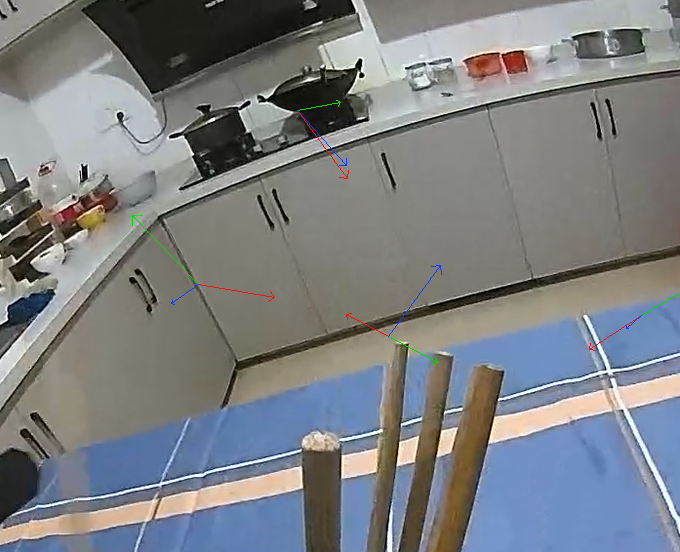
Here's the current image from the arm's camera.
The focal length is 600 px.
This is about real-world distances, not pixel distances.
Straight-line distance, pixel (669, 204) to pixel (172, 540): 2.12 m.
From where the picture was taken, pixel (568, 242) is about 2.08 m away.
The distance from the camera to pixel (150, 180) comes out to 2.35 m.
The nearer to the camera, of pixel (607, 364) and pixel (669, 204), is pixel (607, 364).
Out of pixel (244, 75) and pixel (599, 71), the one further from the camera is pixel (244, 75).
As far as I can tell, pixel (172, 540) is 0.43 m from the camera.
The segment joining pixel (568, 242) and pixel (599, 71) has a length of 0.64 m.
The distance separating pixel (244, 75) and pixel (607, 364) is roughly 2.26 m.
